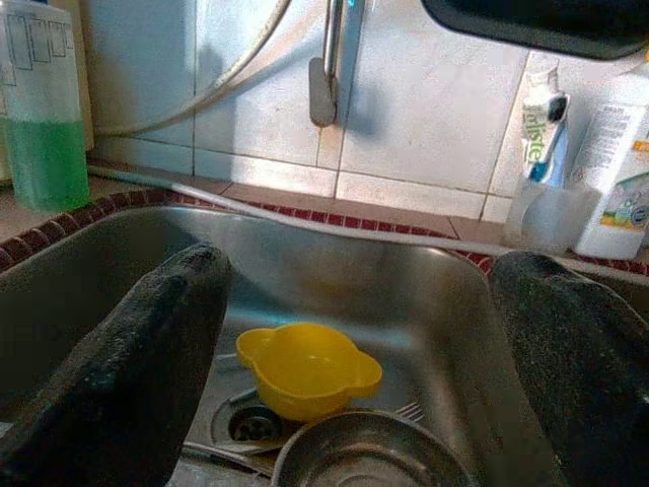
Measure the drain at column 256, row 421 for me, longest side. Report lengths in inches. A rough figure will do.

Approx. 2in

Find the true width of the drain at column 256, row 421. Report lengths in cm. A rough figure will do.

Approx. 3cm

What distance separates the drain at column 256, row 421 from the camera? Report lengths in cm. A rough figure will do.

Approx. 38cm

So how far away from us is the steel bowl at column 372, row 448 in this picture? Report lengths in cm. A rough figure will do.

Approx. 35cm

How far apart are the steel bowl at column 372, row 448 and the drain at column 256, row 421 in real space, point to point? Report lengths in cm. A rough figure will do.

Approx. 11cm

